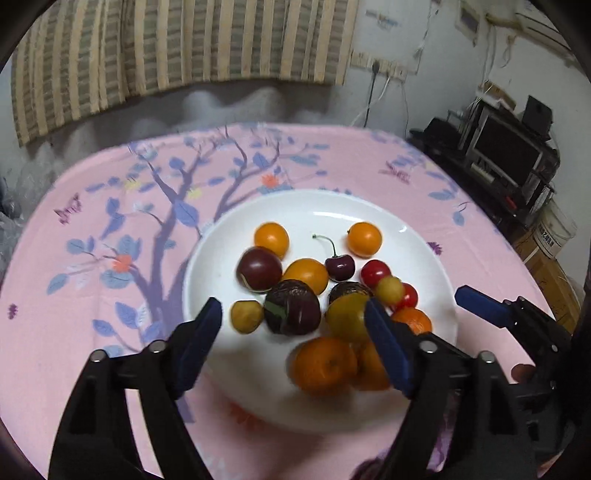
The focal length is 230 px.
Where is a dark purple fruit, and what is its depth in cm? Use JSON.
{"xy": [292, 312], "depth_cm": 15.4}
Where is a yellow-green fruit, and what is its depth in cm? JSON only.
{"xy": [389, 290], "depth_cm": 17.2}
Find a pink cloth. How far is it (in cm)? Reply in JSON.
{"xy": [111, 222], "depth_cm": 23.6}
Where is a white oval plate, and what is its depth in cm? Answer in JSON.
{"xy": [417, 236], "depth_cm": 24.2}
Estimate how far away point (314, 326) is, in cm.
15.5
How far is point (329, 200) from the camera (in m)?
0.276
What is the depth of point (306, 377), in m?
0.129
